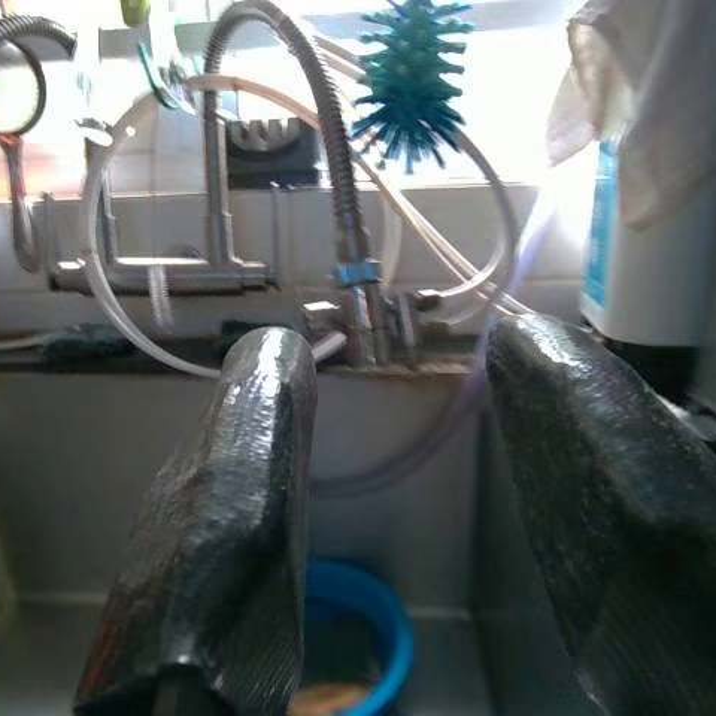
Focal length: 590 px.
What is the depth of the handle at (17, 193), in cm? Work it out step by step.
Real span ≈ 12.0 cm
Edge pixels: (8, 134), (30, 271)
Span in pixels = √((30 − 8)² + (271 − 134)²) = 139 px
Depth = focal length × real span ÷ span in pixels = 590 × 12.0 ÷ 139 = 50.9 cm
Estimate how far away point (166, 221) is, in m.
0.510
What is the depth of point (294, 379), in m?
0.079
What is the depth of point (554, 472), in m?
0.070
